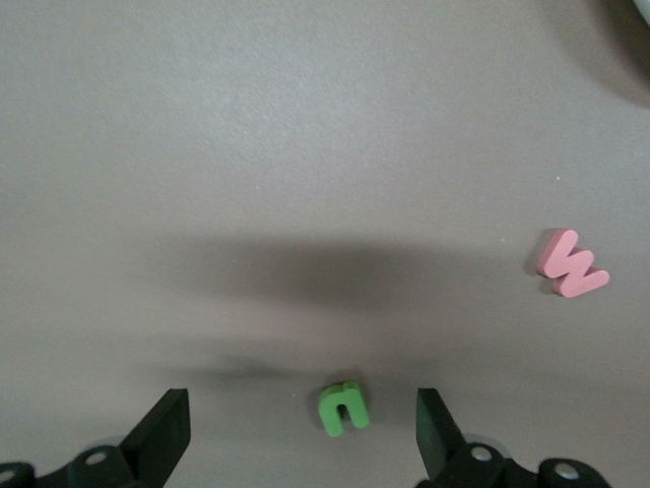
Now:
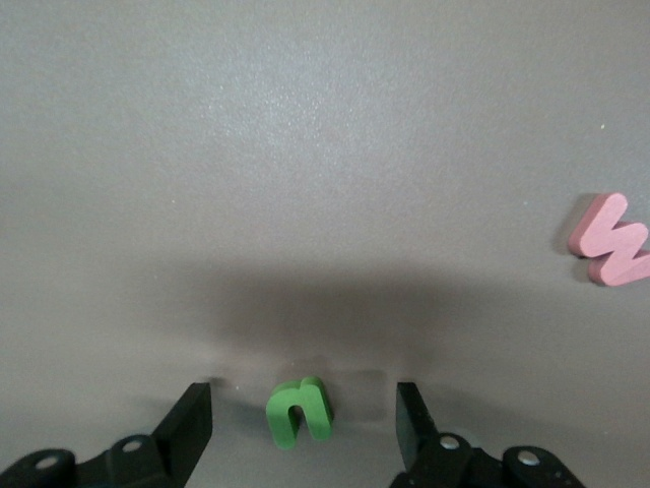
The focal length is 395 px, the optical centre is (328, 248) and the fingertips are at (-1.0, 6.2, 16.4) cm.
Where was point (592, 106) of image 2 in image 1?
[549, 161]
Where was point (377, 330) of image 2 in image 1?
[397, 343]
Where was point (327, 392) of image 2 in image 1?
[363, 393]
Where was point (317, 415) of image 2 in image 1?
[358, 412]
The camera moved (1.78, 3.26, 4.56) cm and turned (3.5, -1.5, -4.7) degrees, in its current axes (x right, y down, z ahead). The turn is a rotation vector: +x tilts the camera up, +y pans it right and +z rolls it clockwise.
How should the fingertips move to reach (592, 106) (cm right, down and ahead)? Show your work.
Same point in image 1: (549, 161)
Lens distortion: small
Corrected for the turn = (549, 161) rotated by (-3.5, 1.5, 4.7) degrees = (566, 204)
Parallax in y = 204 - 106 = 98 px
Pixels from centre = 204 - 248 = -44 px
Depth = (focal length * move down - pixels from centre * move ahead) / parallax = (395 * 3.26 - (-44) * 4.56) / 98 = (1287.7 - (-200.64)) / 98 = 1488.34 / 98 = 15.2 cm
Right of the camera = (x - centre x) * depth / focal length = (592 - 328) * 15.2 / 395 = 10.2 cm
Down from the camera = (y - centre y) * depth / focal length = (106 - 248) * 15.2 / 395 = -5.5 cm
Offset = (right, down, depth) - fingertips = (10.2, -5.5, 15.2) - (-1.0, 6.2, 16.4) = (11.2, -11.7, -1.2) cm
Is that point where the fingertips would close? no
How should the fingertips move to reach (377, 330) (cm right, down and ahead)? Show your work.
Same point in image 1: (397, 343)
Lens distortion: small
Corrected for the turn = (397, 343) rotated by (-3.5, 1.5, 4.7) degrees = (400, 375)
Parallax in y = 375 - 330 = 45 px
Pixels from centre = 375 - 248 = 127 px
Depth = (focal length * move down - pixels from centre * move ahead) / parallax = (395 * 3.26 - 127 * 4.56) / 45 = (1287.7 - 579.12) / 45 = 708.58 / 45 = 15.7 cm
Right of the camera = (x - centre x) * depth / focal length = (377 - 328) * 15.7 / 395 = 1.9 cm
Down from the camera = (y - centre y) * depth / focal length = (330 - 248) * 15.7 / 395 = 3.3 cm
Offset = (right, down, depth) - fingertips = (1.9, 3.3, 15.7) - (-1.0, 6.2, 16.4) = (2.9, -2.9, -0.7) cm
Is that point where the fingertips would close? no
